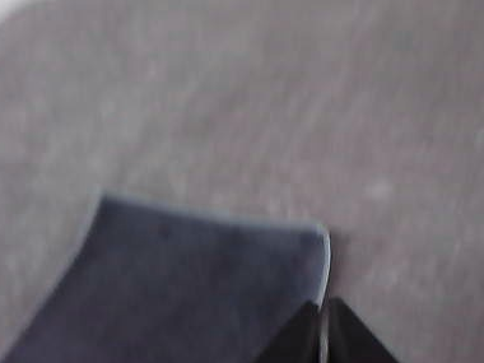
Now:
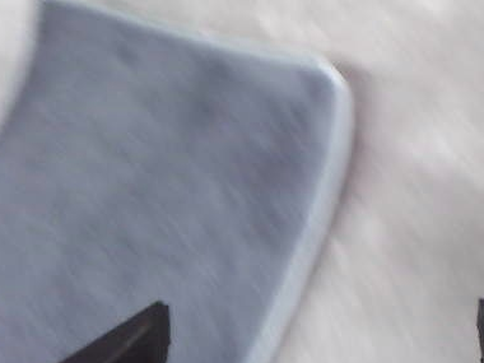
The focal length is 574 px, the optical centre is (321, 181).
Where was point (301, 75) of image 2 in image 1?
[298, 235]
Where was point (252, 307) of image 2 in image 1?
out of view
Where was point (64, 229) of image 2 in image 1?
[112, 354]
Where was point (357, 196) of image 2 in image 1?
hidden
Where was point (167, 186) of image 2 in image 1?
[197, 315]
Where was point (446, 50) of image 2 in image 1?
[388, 218]
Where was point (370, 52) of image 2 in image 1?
[340, 221]
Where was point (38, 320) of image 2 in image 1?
out of view
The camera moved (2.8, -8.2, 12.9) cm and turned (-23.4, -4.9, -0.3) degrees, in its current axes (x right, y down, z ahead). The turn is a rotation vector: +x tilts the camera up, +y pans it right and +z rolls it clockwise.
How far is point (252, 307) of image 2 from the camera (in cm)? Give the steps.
Same point in image 1: out of view, so can't triangulate
Estimated depth ≈ 26.2 cm
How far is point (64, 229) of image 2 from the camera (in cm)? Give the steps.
Same point in image 1: (112, 354)
Lens distortion: small
With the camera's turn undone = (112, 354) rotated by (23.4, 4.9, 0.3) degrees = (173, 112)
Shift in y = 112 − 229 = -117 px
Pixels from centre = 112 − 181 = -69 px
Depth = (focal length × move down − pixels from centre × move ahead) ÷ shift = (574 × (-8.2) − (-69) × 12.9) ÷ (-117) = (-4706.8 − (-890.1)) ÷ (-117) = -3816.7 ÷ (-117) = 32.6 cm
